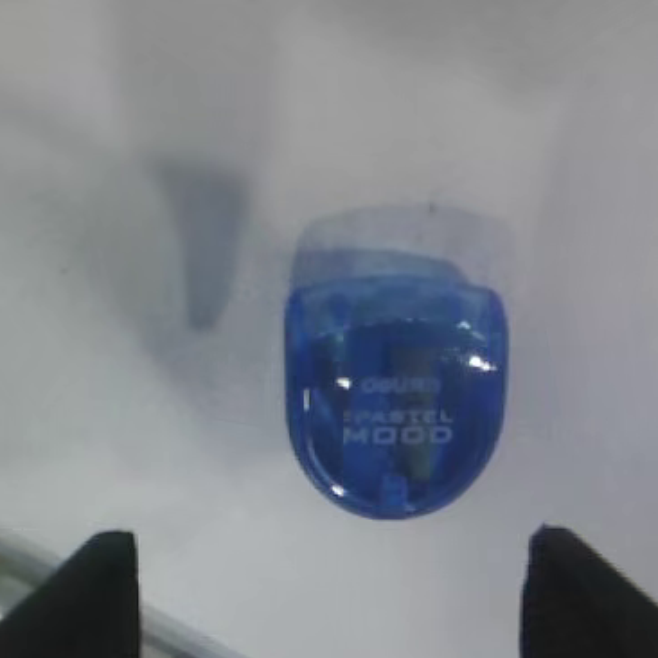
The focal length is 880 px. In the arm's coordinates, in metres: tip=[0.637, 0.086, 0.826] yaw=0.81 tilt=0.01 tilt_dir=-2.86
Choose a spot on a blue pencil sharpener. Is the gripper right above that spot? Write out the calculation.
Blue pencil sharpener: pixel (400, 392)
Where the gripper would land: (330, 494)
Error right in the image ≈ 0.010 m
Error up in the image ≈ 0.018 m
Image right, in the arm's axes = (cos(yaw), sin(yaw)) = (cos(0.81), sin(0.81)) = (0.689, 0.724)
Image up, in the arm's axes = (-sin(yaw), cos(yaw)) = (-0.724, 0.689)
Move = error right · image right + error up · image up = 0.010 · (0.689, 0.724) + 0.018 · (-0.724, 0.689) = (-0.006, 0.020) m
New position = tip + move = (0.637, 0.086) + (-0.006, 0.020) = (0.631, 0.106) m
Length of the move = √((-0.006)² + 0.020²) = 0.021 m
Lined up (within 0.02 m)? 0.021 ≥ 0.02, so no
